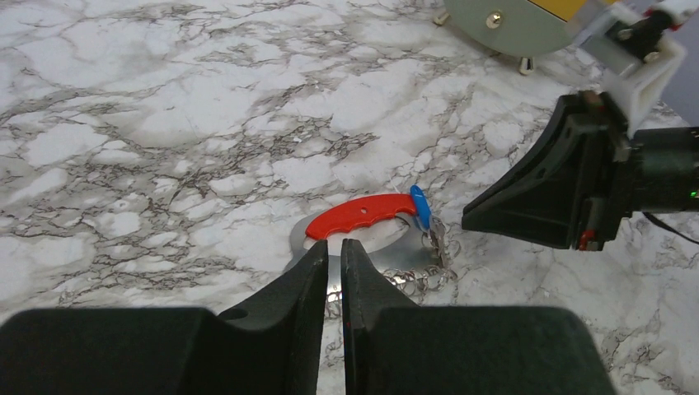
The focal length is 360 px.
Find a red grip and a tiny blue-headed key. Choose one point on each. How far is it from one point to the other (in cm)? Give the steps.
Red grip: pixel (368, 210), depth ≈ 33.6 cm
Tiny blue-headed key: pixel (415, 192), depth ≈ 35.6 cm
Gap in the image plane ≈ 5.1 cm
Depth gap = 35.6 - 33.6 = 2.0 cm
Straight-line distance = √(gap in the image plane² + depth gap²) = √(5.1² + 2.0²) = 5.5 cm
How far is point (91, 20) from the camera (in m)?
0.384
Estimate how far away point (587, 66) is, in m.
0.609
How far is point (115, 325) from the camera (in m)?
0.032
